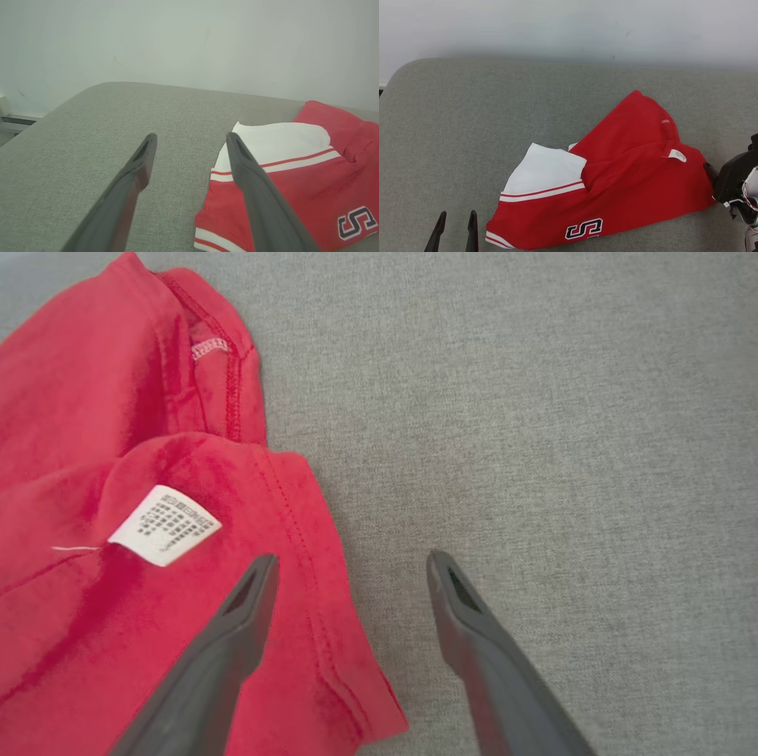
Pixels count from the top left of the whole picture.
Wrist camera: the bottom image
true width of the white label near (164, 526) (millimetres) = 22
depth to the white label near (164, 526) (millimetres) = 123
